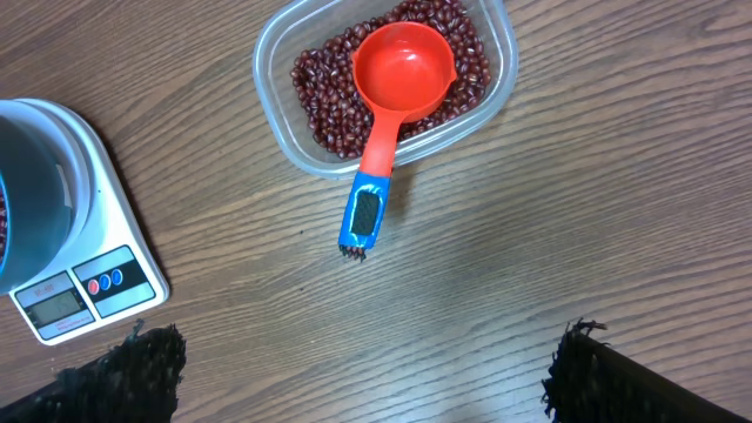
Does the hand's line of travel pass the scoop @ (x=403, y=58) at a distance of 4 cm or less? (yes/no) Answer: no
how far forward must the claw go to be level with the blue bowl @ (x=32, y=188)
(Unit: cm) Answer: About 18.1 cm.
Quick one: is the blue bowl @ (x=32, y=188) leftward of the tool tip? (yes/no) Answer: yes
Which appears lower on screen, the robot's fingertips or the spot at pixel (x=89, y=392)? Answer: The spot at pixel (x=89, y=392).
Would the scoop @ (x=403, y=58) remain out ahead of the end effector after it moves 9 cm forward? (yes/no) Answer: yes
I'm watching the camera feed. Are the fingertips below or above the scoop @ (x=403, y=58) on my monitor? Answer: Below.
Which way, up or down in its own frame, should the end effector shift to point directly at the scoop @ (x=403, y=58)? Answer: Up.
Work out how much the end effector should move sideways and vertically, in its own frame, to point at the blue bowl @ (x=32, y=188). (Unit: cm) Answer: Left: 24.7 cm; down: 2.8 cm.
